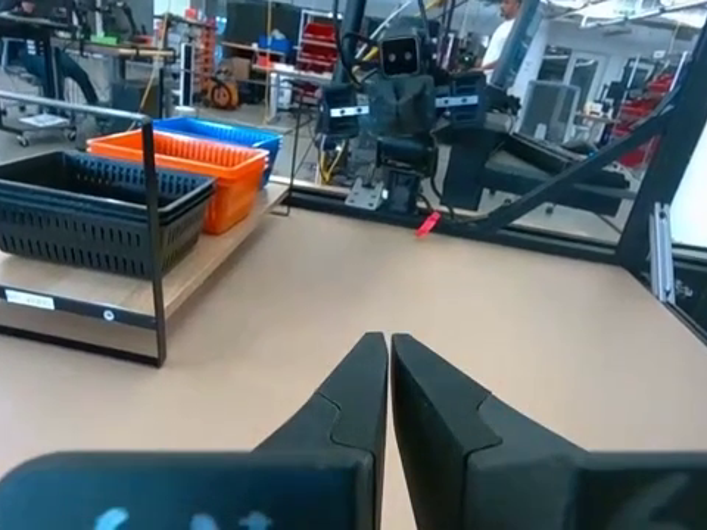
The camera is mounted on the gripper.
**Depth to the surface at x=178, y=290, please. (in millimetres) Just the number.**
375

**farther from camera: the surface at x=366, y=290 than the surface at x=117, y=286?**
Yes.

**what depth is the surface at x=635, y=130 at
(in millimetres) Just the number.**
697

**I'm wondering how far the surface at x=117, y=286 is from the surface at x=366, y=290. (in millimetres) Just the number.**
252

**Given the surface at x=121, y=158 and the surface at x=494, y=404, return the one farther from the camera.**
surface at x=121, y=158

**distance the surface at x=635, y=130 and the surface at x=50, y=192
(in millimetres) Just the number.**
738

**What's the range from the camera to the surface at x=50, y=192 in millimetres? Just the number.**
335

